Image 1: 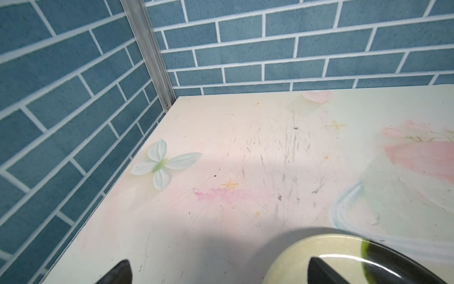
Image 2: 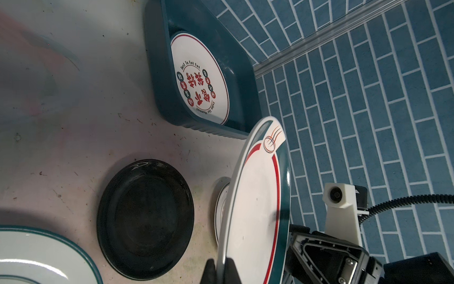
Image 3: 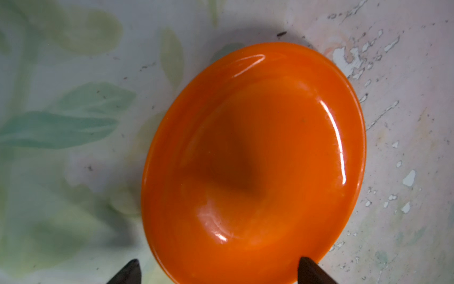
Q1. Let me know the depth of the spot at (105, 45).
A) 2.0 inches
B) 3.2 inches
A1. B

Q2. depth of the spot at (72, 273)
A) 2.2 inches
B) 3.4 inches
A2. B

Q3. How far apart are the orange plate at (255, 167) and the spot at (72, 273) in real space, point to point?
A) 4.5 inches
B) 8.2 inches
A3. A

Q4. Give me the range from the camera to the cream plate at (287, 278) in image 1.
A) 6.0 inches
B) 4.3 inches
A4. A

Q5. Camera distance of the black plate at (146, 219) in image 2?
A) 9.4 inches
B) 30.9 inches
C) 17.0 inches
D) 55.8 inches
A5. A

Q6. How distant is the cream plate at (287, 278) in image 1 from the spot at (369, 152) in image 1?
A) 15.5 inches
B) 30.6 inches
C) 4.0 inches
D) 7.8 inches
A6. D

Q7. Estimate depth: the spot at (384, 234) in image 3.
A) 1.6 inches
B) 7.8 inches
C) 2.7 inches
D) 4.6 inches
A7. B

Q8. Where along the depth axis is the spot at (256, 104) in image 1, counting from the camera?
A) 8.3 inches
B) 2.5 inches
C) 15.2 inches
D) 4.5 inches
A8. C

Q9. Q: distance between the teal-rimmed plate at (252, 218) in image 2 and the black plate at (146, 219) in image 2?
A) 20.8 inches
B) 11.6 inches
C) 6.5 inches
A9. C

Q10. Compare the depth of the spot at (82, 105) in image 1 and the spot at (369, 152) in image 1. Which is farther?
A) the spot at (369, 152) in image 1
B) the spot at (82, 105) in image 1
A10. B

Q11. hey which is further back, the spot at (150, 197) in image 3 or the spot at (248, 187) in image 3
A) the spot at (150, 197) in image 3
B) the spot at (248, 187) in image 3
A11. B

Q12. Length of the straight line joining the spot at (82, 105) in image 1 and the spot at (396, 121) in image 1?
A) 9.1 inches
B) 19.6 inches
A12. B

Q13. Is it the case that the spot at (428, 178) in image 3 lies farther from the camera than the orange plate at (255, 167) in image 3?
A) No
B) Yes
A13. B

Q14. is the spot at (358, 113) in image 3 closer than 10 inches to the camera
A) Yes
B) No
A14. A

